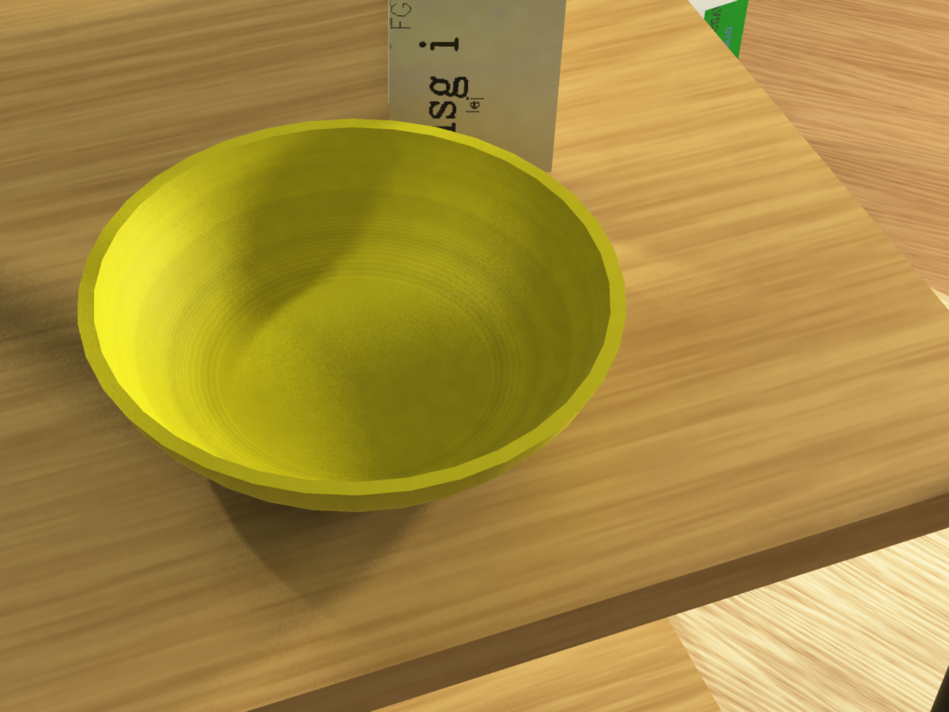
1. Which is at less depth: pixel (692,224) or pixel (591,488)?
pixel (591,488)
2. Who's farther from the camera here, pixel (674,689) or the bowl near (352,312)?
pixel (674,689)
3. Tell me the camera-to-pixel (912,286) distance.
approx. 379 millimeters
